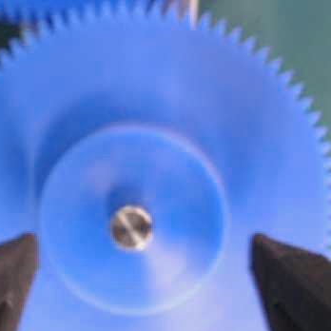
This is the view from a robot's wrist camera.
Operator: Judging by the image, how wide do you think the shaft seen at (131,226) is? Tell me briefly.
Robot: Approximately 1.1 centimetres.
